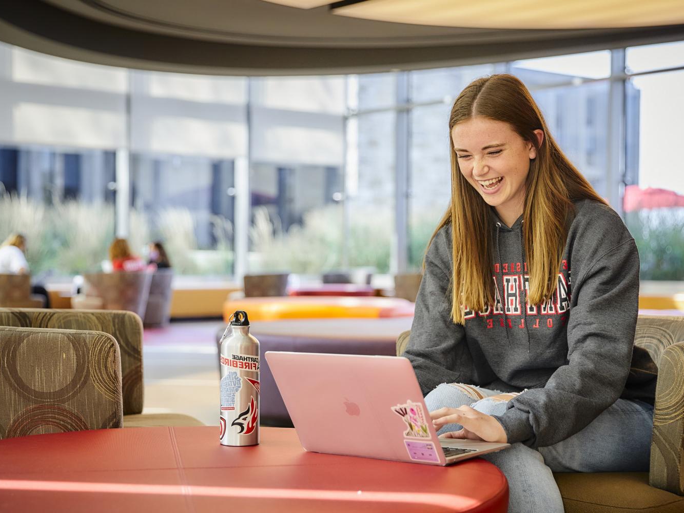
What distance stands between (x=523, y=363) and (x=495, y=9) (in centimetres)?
423

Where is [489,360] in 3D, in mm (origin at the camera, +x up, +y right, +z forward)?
(-254, 359, 1914)

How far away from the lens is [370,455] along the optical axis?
4.64ft

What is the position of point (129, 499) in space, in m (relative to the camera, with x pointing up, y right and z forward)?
(-0.36, -0.32, 1.18)

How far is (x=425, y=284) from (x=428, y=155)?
9660mm

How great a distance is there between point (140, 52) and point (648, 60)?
562cm

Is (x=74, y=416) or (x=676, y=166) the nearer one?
(x=74, y=416)

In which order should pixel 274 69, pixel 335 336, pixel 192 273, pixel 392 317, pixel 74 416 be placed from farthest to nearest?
pixel 192 273
pixel 274 69
pixel 392 317
pixel 335 336
pixel 74 416

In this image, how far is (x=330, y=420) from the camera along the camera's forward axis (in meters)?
1.42

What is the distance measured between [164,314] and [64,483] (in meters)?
8.86

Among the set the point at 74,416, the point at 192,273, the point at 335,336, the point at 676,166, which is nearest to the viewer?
the point at 74,416

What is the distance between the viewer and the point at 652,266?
354 inches

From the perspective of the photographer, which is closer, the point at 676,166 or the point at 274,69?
the point at 274,69

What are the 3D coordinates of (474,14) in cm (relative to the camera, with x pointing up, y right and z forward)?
(174, 95, 565)

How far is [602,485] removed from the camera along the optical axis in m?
1.61

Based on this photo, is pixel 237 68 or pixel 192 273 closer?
pixel 237 68

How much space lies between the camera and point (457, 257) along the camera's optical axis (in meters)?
1.95

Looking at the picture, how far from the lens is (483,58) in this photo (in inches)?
260

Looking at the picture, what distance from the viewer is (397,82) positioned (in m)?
11.6

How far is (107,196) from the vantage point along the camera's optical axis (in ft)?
36.7

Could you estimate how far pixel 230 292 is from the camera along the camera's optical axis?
450 inches

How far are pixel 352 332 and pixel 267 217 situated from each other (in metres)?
8.19

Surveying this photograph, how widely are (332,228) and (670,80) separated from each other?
18.2 ft
